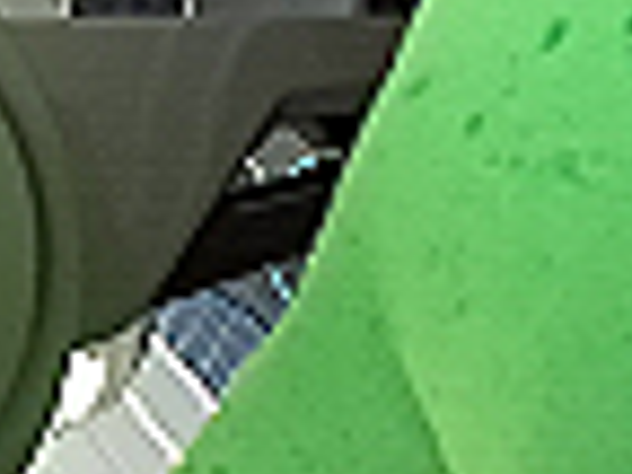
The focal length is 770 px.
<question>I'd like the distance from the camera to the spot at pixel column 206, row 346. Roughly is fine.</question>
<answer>Maybe 1.15 meters.</answer>
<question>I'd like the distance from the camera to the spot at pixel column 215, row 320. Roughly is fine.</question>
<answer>Maybe 1.14 meters.</answer>
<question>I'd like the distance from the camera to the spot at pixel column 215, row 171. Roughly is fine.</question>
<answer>Maybe 0.21 meters.</answer>
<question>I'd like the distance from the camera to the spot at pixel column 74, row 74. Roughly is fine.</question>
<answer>Maybe 0.19 meters.</answer>
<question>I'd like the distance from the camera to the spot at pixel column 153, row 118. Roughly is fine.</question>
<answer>Maybe 0.20 meters.</answer>
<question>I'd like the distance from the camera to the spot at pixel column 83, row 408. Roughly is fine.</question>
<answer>Maybe 0.75 meters.</answer>
